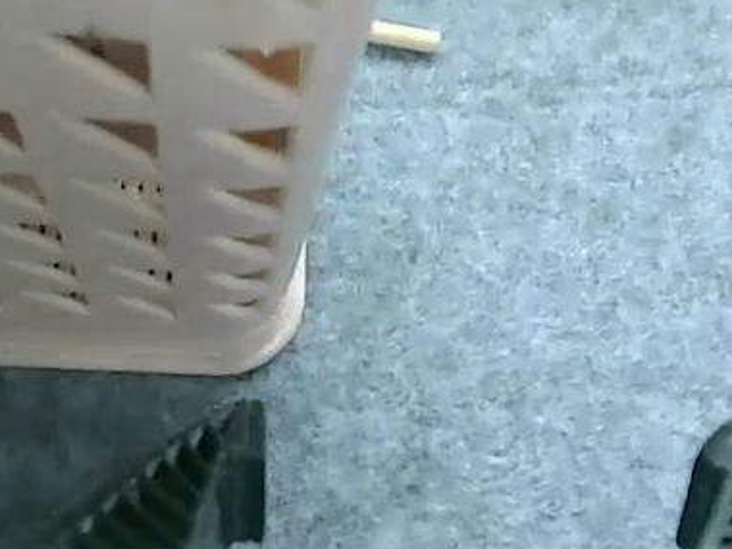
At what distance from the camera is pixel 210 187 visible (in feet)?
0.383

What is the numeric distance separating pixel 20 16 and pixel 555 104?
175 millimetres

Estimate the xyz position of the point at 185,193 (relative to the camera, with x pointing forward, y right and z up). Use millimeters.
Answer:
(117, -25, 11)

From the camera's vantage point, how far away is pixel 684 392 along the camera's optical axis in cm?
20.8

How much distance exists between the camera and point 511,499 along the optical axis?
0.192 m

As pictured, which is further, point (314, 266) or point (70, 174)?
point (314, 266)

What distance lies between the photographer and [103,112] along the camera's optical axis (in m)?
0.100

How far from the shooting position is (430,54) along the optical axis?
237 mm

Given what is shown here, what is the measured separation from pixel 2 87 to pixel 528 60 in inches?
6.79

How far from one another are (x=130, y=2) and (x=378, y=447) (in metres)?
0.129

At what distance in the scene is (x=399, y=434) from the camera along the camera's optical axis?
19.4 centimetres

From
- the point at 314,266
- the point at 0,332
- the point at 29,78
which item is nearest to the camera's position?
the point at 29,78

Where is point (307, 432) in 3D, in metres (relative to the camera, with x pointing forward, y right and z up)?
(0.191, -0.013, -0.035)

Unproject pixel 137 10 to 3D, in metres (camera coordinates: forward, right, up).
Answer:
(0.084, -0.023, 0.026)

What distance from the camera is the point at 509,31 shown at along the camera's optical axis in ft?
0.800

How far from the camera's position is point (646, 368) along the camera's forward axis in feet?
0.687

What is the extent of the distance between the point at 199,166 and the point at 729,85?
0.187 m

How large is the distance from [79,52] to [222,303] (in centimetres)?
7.2

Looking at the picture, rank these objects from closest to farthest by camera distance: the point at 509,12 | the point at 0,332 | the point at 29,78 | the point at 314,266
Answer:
the point at 29,78 → the point at 0,332 → the point at 314,266 → the point at 509,12

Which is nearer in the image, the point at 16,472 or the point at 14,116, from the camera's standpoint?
the point at 14,116

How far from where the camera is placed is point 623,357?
0.688 feet

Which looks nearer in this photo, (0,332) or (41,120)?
(41,120)
